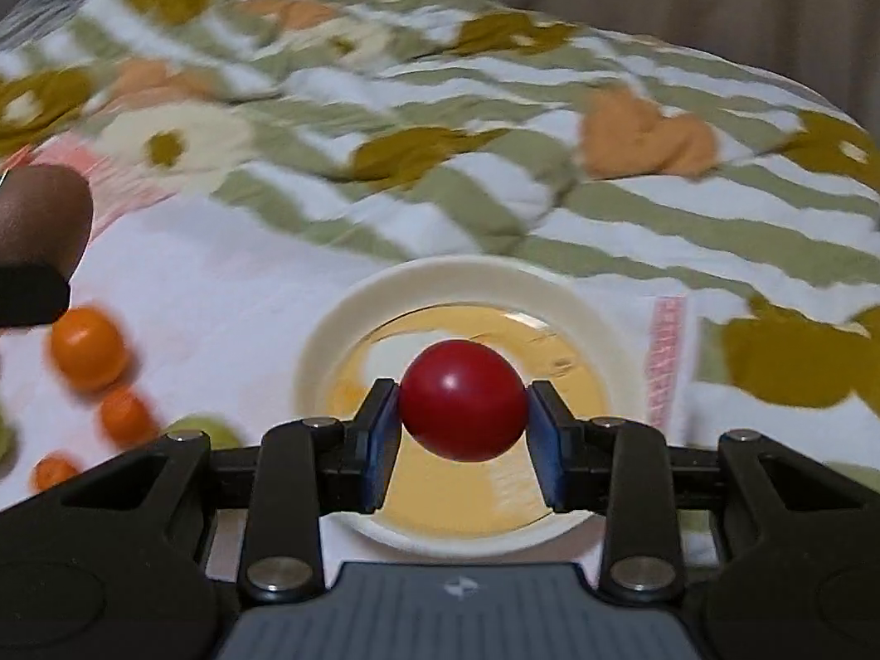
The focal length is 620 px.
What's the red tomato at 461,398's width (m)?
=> 0.029 meters
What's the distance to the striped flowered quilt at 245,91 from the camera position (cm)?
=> 101.8 centimeters
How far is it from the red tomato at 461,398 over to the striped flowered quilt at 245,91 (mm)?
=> 1010 millimeters
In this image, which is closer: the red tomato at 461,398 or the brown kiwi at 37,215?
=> The red tomato
